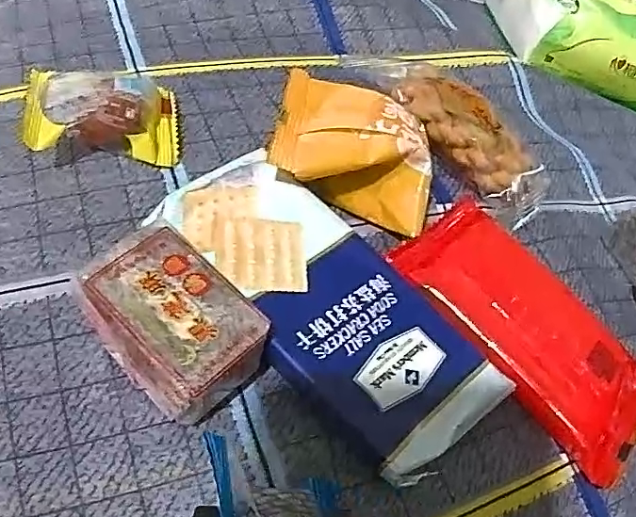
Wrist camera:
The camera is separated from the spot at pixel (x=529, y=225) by 24cm.
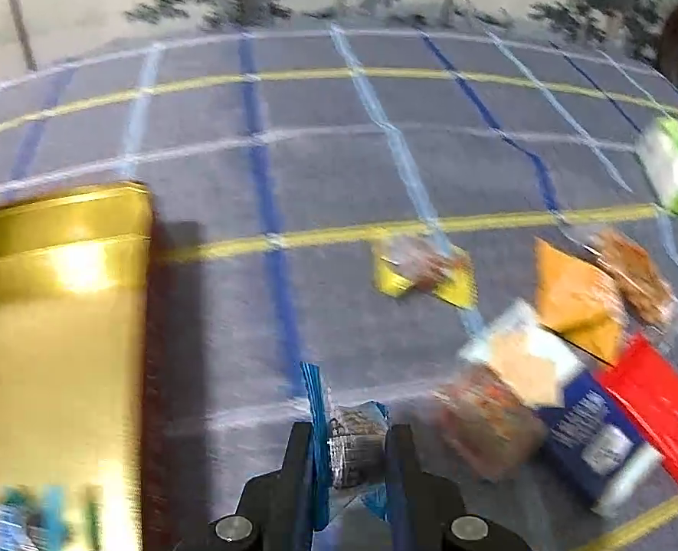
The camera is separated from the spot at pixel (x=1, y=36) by 74cm.
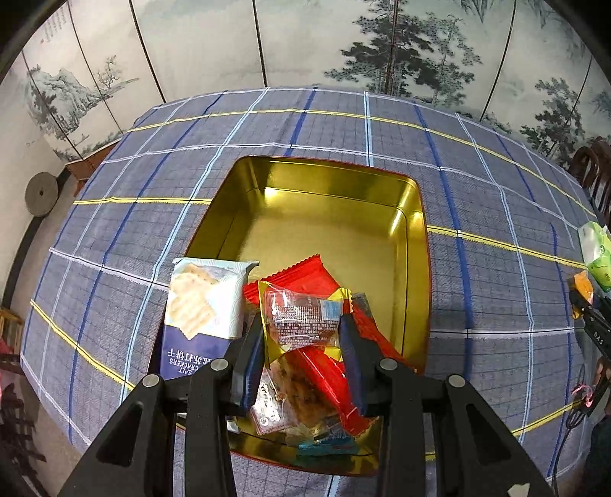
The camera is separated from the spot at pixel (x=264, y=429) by 13cm.
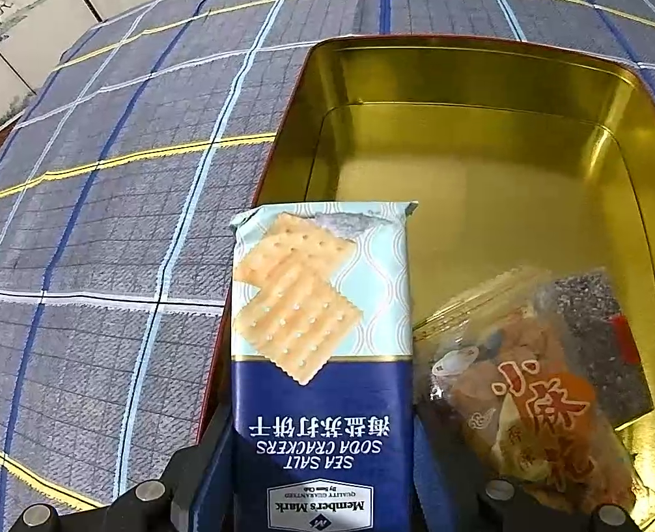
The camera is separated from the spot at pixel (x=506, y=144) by 19cm.
